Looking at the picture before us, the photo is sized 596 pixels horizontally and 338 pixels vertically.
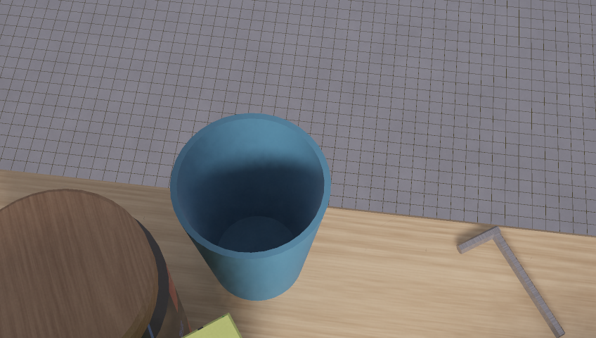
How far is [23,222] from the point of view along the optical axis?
329 mm

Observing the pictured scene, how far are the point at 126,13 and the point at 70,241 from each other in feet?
4.21

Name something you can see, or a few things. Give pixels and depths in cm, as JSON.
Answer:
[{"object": "hex key", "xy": [517, 271], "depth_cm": 45.9}]

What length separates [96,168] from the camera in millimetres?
1409

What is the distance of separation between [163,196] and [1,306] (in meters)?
0.17

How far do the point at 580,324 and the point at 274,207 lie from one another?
0.17m

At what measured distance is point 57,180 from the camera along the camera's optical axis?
0.48 meters

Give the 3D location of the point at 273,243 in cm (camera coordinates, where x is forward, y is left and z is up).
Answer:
(46.5, 1.4, -4.1)

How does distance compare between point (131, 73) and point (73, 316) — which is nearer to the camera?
point (73, 316)

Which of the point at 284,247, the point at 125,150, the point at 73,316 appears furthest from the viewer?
the point at 125,150

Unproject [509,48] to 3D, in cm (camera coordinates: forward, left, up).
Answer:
(152.3, -38.1, 21.6)

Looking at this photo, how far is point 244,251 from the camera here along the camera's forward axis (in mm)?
463

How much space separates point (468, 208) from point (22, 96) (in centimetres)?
78.8

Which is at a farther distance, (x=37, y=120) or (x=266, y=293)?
(x=37, y=120)

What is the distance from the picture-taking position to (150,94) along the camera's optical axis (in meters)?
1.47

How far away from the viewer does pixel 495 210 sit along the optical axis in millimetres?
1383

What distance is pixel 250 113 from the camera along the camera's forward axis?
1.300ft

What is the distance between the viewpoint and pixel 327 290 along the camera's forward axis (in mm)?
458
